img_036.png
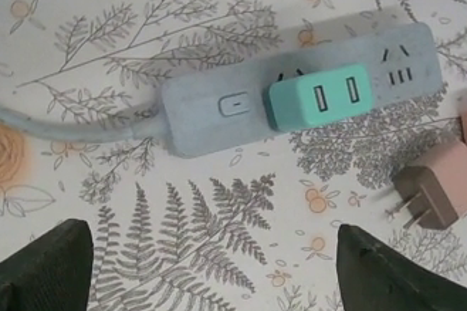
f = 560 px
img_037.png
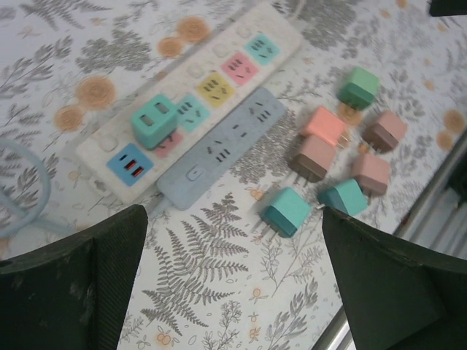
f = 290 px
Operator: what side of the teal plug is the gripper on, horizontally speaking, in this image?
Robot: right
